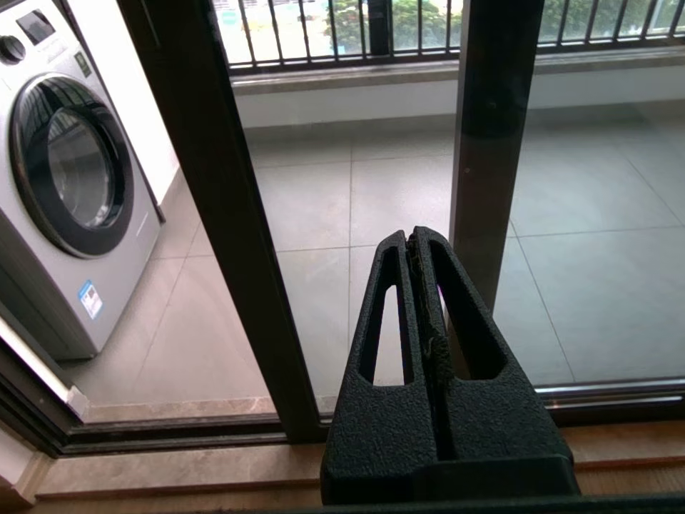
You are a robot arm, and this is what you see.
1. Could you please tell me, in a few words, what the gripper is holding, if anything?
Nothing; it is empty.
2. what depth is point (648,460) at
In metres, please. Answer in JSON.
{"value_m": 1.009}
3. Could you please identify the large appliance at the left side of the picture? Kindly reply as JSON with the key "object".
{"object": "washing machine"}
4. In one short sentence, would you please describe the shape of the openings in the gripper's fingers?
The openings are long and narrow, roughly triangular.
